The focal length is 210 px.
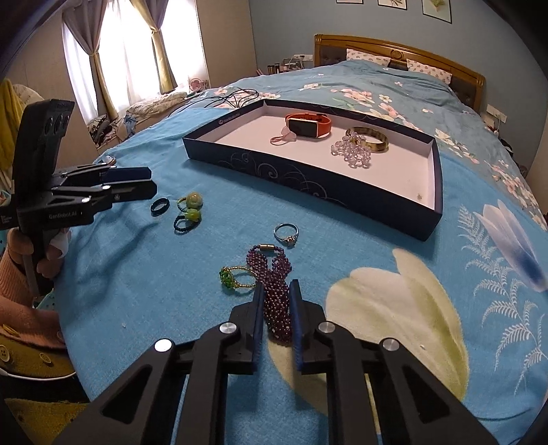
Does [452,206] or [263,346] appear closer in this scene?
[263,346]

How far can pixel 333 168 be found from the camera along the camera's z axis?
211 mm

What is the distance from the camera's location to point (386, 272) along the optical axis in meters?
0.13

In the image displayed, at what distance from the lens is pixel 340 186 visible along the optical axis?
0.523 feet

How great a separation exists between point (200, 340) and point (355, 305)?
0.09 m

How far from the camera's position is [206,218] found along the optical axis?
17.9cm

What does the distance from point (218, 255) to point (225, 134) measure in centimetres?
22.7

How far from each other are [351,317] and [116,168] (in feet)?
0.85

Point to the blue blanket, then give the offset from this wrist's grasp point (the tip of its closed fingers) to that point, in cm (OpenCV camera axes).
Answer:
[136,290], offset (-11.0, 0.6, 0.7)

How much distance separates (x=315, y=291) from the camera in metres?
0.13

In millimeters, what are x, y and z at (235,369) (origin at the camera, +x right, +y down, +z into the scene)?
(-14, 47, 64)

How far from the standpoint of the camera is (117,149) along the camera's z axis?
0.34 metres

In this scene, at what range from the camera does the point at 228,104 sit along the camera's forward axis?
30.05 inches

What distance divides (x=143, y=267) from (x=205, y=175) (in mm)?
125

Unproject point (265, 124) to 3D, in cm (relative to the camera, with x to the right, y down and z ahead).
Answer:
(-1.6, -18.3, 30.8)

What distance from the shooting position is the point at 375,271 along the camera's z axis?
0.13m

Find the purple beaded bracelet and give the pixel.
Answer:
(274, 290)

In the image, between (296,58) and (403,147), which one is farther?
(296,58)

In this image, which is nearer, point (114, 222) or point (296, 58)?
point (114, 222)
